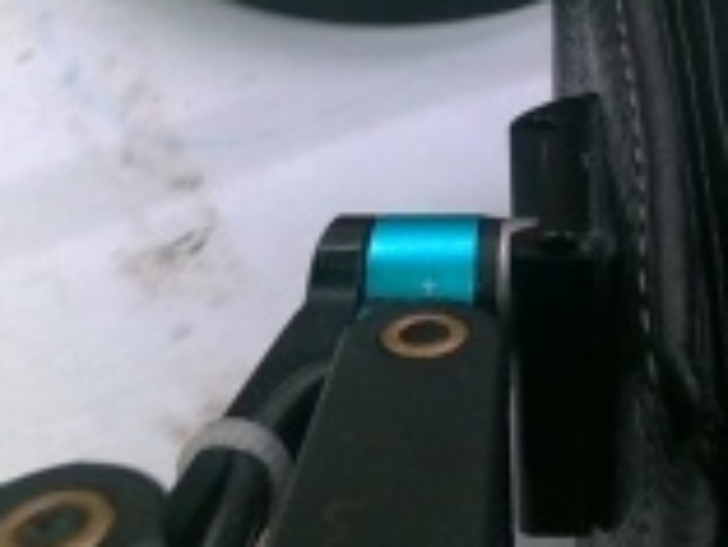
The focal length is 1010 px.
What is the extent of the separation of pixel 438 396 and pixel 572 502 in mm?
26

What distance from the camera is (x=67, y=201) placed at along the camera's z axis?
208 millimetres

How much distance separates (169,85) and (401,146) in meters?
0.054

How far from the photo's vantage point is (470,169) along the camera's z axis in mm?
205

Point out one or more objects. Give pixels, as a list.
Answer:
- black folded wallet (674, 81)

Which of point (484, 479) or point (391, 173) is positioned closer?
point (484, 479)

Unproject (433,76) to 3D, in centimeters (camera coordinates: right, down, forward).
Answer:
(1.6, -4.4, 22.5)

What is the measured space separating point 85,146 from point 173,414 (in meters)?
0.069

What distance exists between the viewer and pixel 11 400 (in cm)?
18.0

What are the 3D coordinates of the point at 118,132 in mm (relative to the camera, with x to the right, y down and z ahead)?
(-49, -30, 220)

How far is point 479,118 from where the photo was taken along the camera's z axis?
0.705 feet

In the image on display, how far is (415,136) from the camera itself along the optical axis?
21.2 cm

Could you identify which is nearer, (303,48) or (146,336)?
(146,336)

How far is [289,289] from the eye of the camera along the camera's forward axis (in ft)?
0.623

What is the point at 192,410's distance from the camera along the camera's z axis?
17.6 centimetres

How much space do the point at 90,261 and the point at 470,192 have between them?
0.233 ft

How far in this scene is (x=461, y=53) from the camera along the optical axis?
22.9cm

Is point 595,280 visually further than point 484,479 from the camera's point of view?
Yes
